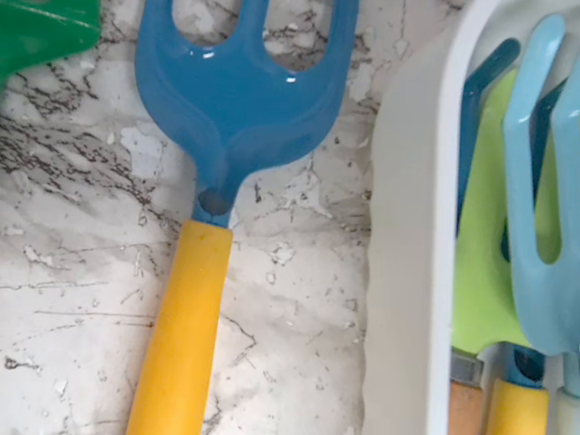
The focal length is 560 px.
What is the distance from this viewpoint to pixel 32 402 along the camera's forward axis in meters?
0.179

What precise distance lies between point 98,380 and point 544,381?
153 millimetres

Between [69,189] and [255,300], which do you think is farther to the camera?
[255,300]

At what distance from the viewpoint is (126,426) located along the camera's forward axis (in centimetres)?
19.0

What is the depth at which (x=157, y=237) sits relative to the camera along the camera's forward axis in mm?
191

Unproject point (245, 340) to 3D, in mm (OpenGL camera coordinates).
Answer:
(-17, -42, -203)

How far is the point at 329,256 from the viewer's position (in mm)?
212

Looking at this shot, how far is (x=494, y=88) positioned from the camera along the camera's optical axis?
0.205m

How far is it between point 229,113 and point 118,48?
44 millimetres

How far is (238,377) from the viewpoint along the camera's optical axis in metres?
0.202

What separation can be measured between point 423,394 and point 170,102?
0.110 metres

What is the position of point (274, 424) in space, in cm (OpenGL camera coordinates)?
(-0.7, -7.1, -20.8)

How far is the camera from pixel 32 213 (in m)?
0.177

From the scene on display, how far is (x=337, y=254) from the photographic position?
213mm

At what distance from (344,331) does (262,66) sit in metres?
0.095

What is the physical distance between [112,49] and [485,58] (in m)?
0.126

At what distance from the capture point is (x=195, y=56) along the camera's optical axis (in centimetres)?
18.6

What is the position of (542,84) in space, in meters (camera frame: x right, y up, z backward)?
(0.075, 0.038, -0.191)

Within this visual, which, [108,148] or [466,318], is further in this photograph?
[466,318]

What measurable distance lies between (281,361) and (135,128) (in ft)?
0.311
